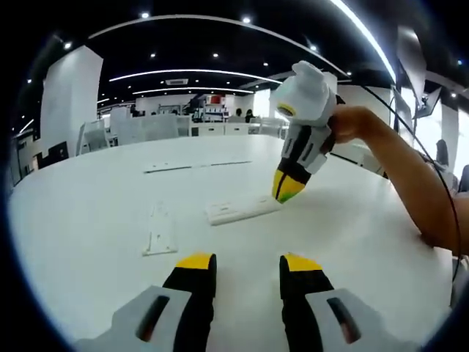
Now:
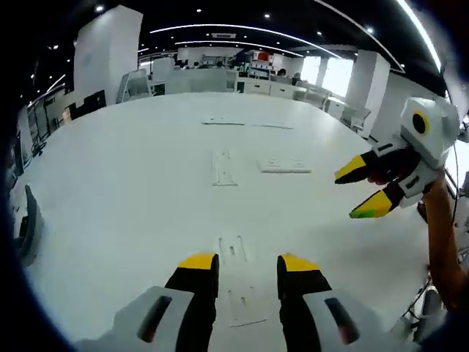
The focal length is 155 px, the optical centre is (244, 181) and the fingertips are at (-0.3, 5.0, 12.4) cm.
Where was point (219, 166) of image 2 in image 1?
[152, 227]
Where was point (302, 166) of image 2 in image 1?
[265, 205]
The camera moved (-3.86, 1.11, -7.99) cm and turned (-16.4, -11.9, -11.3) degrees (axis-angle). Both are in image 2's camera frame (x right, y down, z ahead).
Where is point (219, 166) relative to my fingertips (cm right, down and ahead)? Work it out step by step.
In image 1: (152, 227)
Lens distortion: too large to triangulate
Depth by eye ≈ 27.9 cm
Right of the camera = (x - centre x) · depth / focal length = (219 - 244) · 27.9 / 155 = -4.5 cm
Down from the camera = (y - centre y) · depth / focal length = (166 - 181) · 27.9 / 155 = -2.7 cm
From the fingertips = (right, down, depth) - fingertips = (-4.5, -2.7, 27.9) - (-0.3, 5.0, 12.4) = (-4.2, -7.7, 15.5) cm
Would the fingertips close on that exact spot? no
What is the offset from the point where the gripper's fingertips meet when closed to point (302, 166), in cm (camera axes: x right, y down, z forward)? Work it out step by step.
In image 1: (265, 205)
Lens distortion: small
Without the rotation = (265, 205) rotated by (16.4, 11.9, 11.3) degrees = (298, 168)
Parallax in x = 298 - 302 = -4 px, too small to triangulate
Depth by eye ≈ 30.7 cm
Right of the camera ≈ 12.0 cm
Down from the camera ≈ -3.1 cm
From the fingertips = (right, down, depth) - fingertips = (12.0, -3.1, 30.7) - (-0.3, 5.0, 12.4) = (12.3, -8.1, 18.3) cm
Would the fingertips close on that exact spot? no
